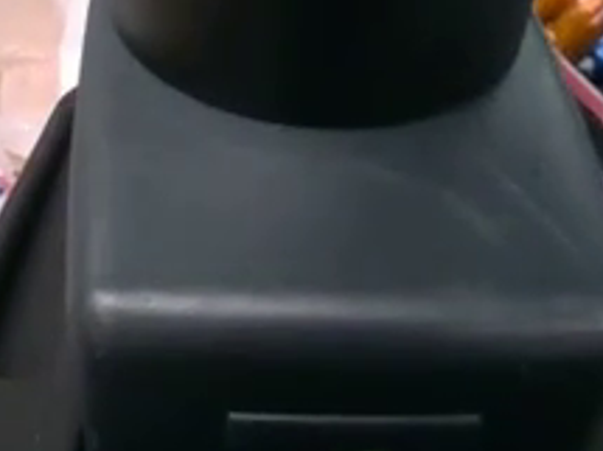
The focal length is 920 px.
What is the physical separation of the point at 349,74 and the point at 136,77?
18 millimetres

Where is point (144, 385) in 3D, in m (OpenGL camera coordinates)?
(-0.011, -0.011, -0.062)

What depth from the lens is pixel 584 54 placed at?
7.467 ft

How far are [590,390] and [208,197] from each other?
2.9cm

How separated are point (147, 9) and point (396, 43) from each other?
1.9 cm

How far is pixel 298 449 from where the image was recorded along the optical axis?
0.223 ft

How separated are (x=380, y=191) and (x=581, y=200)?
15 mm

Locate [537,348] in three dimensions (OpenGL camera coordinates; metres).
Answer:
(0.015, -0.008, -0.064)

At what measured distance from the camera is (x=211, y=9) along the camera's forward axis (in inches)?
2.60

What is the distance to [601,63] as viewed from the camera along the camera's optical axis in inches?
88.57

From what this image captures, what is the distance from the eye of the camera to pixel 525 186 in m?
0.070

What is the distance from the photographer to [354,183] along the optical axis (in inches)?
2.70

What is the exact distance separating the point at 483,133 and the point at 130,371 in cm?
3.3

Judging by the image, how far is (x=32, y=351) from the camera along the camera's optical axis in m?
0.081

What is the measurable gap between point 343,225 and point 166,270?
13 mm

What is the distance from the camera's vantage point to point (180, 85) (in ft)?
0.235

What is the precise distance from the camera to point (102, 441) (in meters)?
0.066

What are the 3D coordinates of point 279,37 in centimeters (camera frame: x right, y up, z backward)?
(-0.2, 1.4, -6.6)
